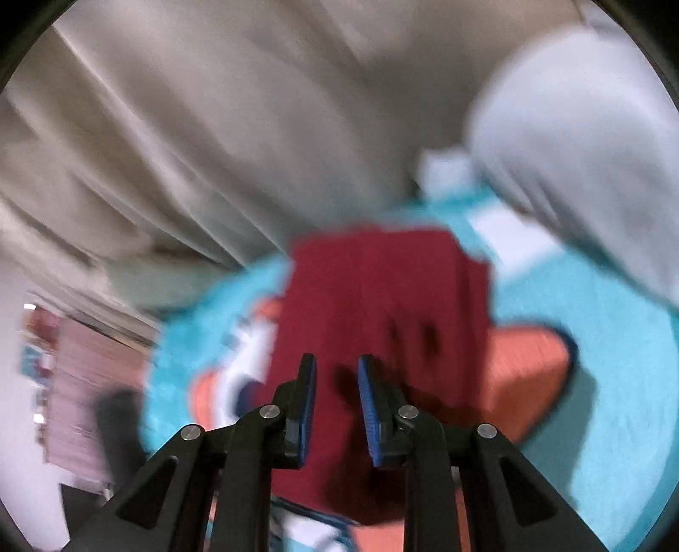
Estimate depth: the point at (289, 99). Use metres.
Close to 0.204 metres.

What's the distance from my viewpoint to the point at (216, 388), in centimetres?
36.6 centimetres or so.

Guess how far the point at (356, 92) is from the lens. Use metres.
It's 0.200 metres away.

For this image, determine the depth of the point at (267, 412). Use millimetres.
I'd say 76 millimetres.

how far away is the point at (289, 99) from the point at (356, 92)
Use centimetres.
My estimate is 6.7 centimetres.

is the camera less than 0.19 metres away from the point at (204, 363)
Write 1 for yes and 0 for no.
0

